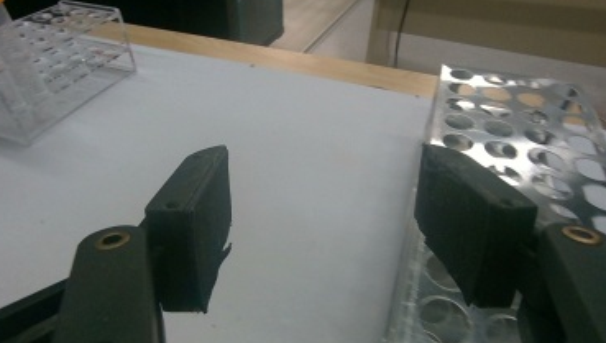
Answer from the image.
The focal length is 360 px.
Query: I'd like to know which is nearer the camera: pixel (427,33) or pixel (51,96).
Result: Pixel (51,96) is the nearer one.
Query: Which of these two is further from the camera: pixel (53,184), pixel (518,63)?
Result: I'd go with pixel (518,63).
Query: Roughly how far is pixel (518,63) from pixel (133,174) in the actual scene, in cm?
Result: My estimate is 227.6 centimetres.
